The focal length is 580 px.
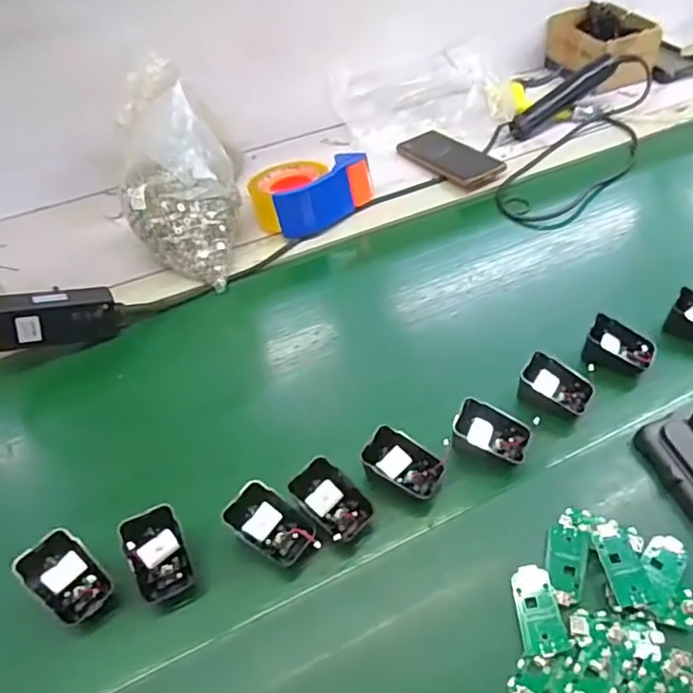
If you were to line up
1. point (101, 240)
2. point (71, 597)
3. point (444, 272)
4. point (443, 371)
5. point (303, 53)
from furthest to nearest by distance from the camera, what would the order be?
point (303, 53), point (101, 240), point (444, 272), point (443, 371), point (71, 597)

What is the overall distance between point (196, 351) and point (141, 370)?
0.06 meters

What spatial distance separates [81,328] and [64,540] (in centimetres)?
25.2

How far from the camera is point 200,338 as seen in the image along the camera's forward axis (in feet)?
2.31

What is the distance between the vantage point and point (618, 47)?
0.95 meters

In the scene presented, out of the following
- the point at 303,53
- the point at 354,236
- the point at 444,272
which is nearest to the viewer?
the point at 444,272

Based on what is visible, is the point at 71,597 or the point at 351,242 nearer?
the point at 71,597

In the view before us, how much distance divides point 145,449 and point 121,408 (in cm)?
5.2

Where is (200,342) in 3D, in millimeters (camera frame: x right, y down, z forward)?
(-170, -3, 705)

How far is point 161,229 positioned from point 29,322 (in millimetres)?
172

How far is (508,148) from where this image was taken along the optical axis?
889 mm

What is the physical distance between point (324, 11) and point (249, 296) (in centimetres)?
59.6

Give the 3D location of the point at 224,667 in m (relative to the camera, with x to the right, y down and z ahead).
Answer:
(-0.085, 0.225, 0.401)

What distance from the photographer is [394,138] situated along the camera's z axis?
3.006ft

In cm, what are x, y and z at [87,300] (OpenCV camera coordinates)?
(-27.2, -4.7, 64.4)

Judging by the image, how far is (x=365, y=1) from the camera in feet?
3.46

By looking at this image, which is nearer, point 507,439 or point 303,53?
point 507,439

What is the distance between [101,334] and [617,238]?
63.4 cm

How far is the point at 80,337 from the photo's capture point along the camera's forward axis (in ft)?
2.15

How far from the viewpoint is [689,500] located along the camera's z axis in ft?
1.49

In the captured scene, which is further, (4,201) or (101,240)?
(101,240)

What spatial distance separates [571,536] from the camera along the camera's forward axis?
1.460 ft

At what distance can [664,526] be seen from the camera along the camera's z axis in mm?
452
